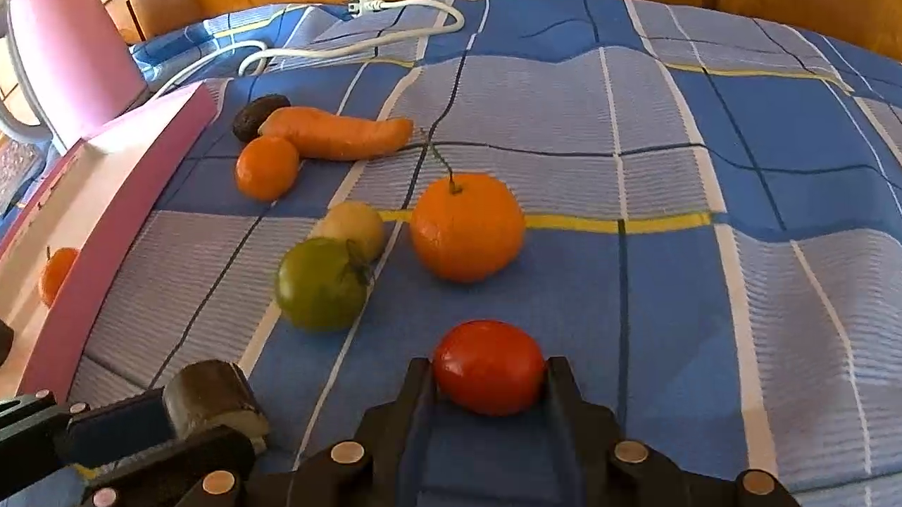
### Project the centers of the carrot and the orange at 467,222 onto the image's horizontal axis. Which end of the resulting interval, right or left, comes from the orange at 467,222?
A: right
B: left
A

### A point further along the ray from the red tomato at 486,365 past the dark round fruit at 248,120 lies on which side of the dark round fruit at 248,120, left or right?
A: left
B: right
A

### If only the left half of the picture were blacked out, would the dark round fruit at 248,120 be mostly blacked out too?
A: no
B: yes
B

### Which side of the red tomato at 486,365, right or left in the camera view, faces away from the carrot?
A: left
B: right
B

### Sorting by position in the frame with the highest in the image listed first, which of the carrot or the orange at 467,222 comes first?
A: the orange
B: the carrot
B

